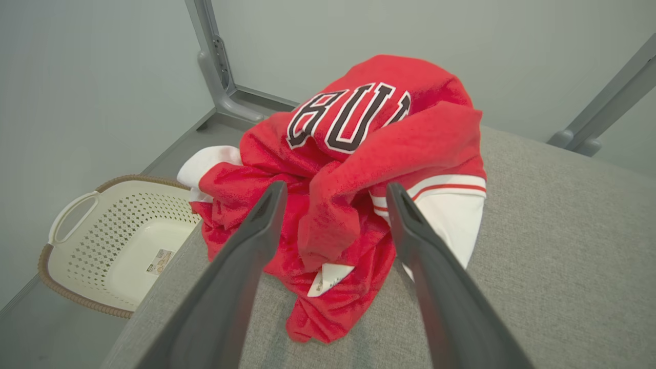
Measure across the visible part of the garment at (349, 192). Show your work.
Actual size ~ 13.5 cm
Edges: (301, 105), (390, 267)
Size in pixels = sqrt((390 - 301)**2 + (267 - 105)**2) = 185 px
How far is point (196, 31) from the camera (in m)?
0.624
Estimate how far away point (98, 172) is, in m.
0.507
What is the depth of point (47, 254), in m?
0.426
